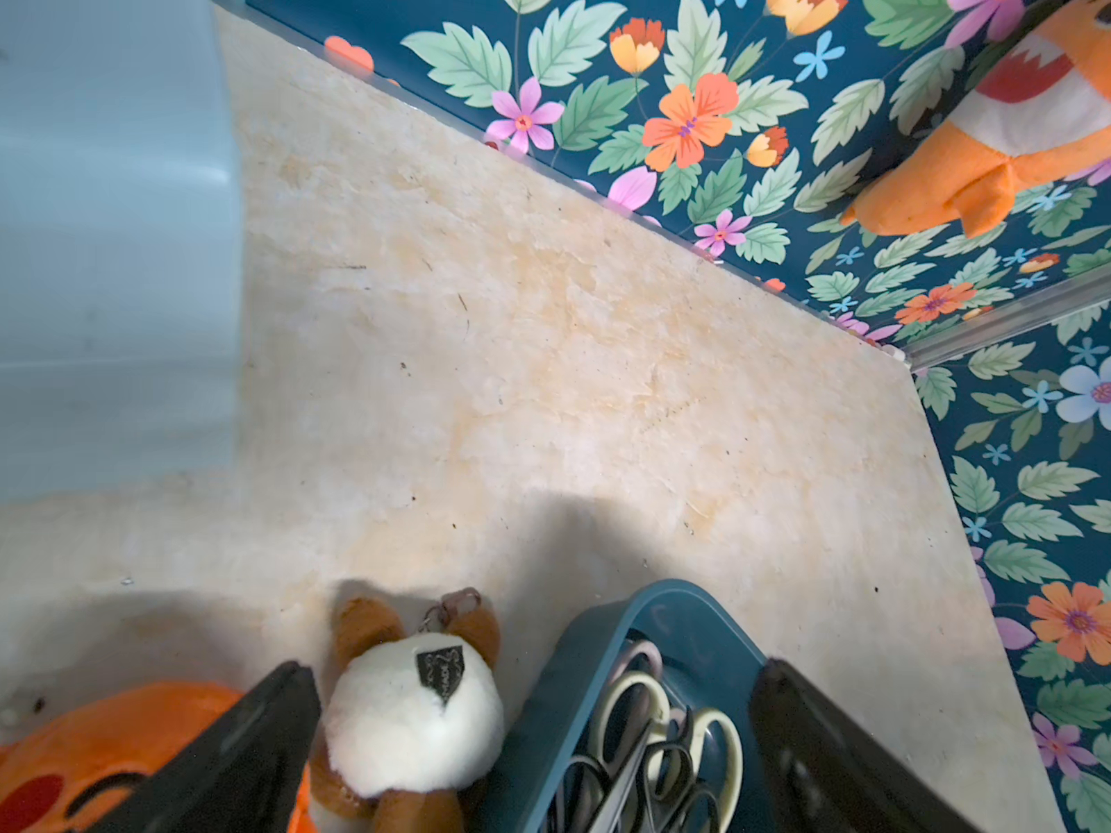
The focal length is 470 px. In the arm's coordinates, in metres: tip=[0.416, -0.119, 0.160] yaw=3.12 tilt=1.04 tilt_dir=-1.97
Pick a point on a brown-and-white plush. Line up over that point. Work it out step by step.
Brown-and-white plush: pixel (414, 711)
Where the gripper would land: (388, 675)
Gap right in the image ~ 0.009 m
Gap up in the image ~ -0.012 m
Image right, in the arm's axes = (cos(yaw), sin(yaw)) = (cos(3.12), sin(3.12)) = (-1.000, 0.022)
Image up, in the arm's axes = (-sin(yaw), cos(yaw)) = (-0.022, -1.000)
Move = gap right * image right + gap up * image up = 0.009 * (-1.000, 0.022) + (-0.012) * (-0.022, -1.000) = (-0.009, 0.012) m
Goal = tip + move = (0.416, -0.119) + (-0.009, 0.012) = (0.407, -0.107) m
Length of the move = sqrt((-0.009)**2 + 0.012**2) = 0.015 m
Lined up to begin with (within 0.02 m)? 0.015 < 0.02, so yes
